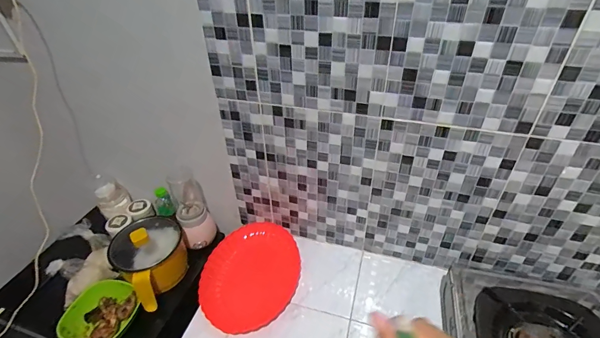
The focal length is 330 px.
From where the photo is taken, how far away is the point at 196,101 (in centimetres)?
102.3

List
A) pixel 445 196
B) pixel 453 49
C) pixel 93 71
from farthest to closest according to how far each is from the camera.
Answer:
pixel 93 71
pixel 445 196
pixel 453 49

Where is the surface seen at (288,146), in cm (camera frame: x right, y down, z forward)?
(-2.4, -4.9, 72.3)

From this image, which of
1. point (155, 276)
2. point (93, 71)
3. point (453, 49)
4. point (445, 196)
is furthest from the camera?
point (93, 71)

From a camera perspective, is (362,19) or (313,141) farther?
(313,141)

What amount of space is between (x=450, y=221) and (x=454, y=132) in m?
0.22

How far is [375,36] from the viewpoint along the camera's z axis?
53.6 cm

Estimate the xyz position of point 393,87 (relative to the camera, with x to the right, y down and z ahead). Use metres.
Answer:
(0.163, -0.144, 0.580)

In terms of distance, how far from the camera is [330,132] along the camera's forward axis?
67.4 centimetres

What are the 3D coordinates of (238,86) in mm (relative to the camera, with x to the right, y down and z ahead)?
(-123, -166, 664)

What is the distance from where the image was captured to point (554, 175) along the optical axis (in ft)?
1.93

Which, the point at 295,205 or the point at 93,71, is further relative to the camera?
the point at 93,71

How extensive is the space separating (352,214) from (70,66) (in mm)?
821

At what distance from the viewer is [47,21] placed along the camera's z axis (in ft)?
2.25

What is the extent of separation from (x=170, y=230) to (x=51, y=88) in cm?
43.6

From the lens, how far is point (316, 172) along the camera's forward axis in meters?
0.75

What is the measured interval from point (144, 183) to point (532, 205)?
3.273 ft

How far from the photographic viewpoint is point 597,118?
1.674 feet

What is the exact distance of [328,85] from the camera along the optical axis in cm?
61.0

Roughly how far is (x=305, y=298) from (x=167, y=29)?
2.580 feet

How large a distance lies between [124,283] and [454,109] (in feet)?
2.63

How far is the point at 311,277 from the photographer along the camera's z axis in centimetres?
79.3

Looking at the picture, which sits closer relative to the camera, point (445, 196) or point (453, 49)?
point (453, 49)
